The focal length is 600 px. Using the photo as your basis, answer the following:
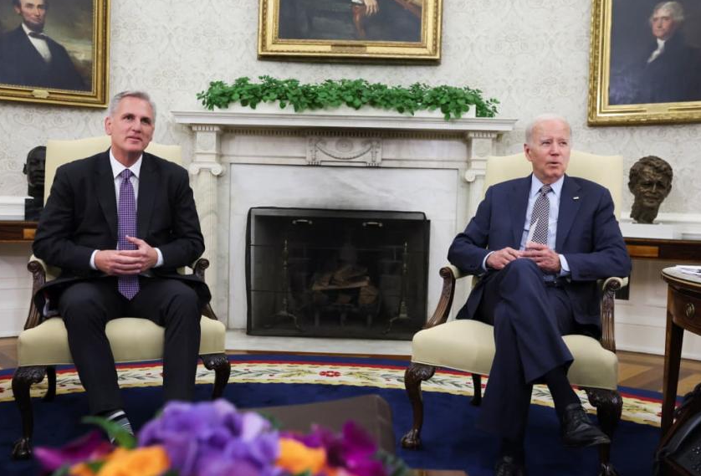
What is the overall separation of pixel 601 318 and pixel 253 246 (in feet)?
9.94

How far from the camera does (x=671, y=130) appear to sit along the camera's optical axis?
456 centimetres

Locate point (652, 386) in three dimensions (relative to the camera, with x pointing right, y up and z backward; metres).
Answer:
(1.86, -0.91, -3.70)

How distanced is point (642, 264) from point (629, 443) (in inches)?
89.4

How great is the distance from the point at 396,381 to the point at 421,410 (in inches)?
41.5

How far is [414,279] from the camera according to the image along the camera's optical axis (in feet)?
16.0

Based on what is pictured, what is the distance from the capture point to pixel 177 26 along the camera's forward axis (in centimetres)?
502

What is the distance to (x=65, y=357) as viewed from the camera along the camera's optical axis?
7.95ft

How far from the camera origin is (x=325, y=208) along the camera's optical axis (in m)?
4.91

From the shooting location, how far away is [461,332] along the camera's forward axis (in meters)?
2.49

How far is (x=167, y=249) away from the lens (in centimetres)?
273

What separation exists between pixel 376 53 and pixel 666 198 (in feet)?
8.32

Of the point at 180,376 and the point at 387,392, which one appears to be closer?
the point at 180,376

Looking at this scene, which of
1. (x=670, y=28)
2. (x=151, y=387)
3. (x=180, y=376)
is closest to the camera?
(x=180, y=376)

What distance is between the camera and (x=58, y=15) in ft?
15.5

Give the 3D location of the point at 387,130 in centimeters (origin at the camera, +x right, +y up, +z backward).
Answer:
(29, 85, -475)

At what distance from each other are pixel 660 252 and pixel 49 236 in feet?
12.0

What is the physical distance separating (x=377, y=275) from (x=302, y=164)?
3.57 ft

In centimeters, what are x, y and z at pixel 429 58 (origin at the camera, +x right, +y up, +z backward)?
(65, 148, -492)

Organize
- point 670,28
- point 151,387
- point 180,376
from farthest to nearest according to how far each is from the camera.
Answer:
point 670,28
point 151,387
point 180,376

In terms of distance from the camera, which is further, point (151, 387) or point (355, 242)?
point (355, 242)

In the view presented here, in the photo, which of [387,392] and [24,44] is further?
[24,44]

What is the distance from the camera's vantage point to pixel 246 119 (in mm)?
4628
